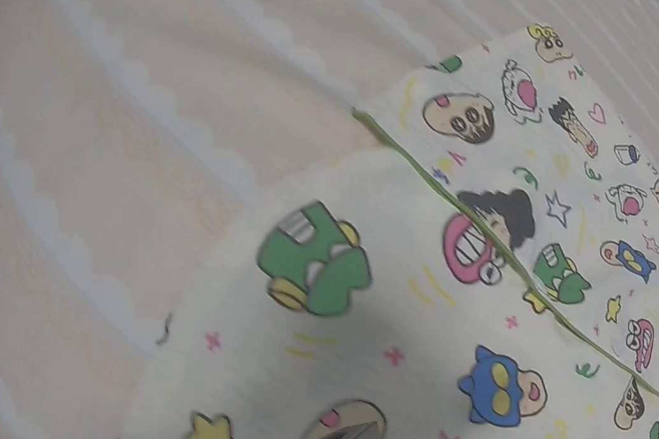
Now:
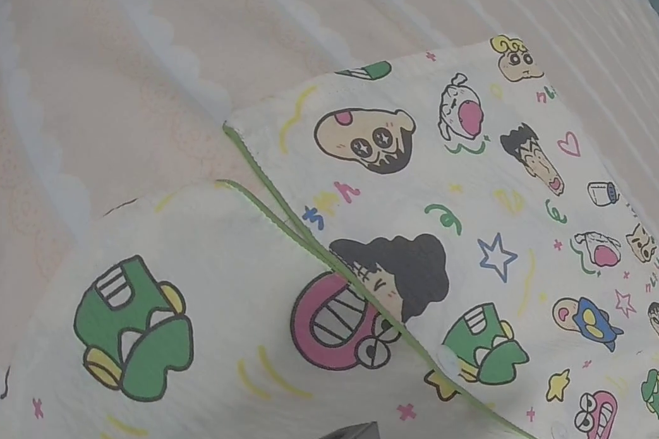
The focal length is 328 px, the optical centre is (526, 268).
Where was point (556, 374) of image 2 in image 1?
[612, 298]
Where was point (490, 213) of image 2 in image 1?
[550, 173]
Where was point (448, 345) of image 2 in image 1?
[536, 273]
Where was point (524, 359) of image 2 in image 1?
[587, 286]
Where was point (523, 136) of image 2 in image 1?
[562, 108]
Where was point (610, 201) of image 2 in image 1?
[632, 161]
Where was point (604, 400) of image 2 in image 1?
[645, 327]
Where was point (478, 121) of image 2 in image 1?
[533, 96]
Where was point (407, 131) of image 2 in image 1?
[488, 109]
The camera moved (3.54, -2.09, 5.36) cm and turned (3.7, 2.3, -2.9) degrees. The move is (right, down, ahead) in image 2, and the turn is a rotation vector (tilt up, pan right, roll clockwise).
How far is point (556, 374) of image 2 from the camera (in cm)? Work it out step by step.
Match in image 1: (612, 298)
Lens distortion: small
Corrected for the turn = (612, 298) rotated by (-3.7, -2.3, 2.9) degrees = (597, 323)
Disparity in y = 323 − 374 = -51 px
Pixels from centre = 323 − 268 = 55 px
Depth = (focal length × move down − pixels from centre × move ahead) / disparity = (328 × (-2.09) − 55 × 5.36) / (-51) = (-685.52 − 294.8) / (-51) = -980.32 / (-51) = 19.2 cm
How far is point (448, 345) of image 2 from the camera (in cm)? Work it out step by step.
Match in image 1: (536, 273)
Lens distortion: small
Corrected for the turn = (536, 273) rotated by (-3.7, -2.3, 2.9) degrees = (522, 294)
Disparity in x = 522 − 448 = 74 px
Pixels from centre = 522 − 526 = -4 px
Depth = (focal length × move right − pixels from centre × move ahead) / disparity = (328 × 3.54 − (-4) × 5.36) / 74 = (1161.12 − (-21.44)) / 74 = 1182.56 / 74 = 16.0 cm
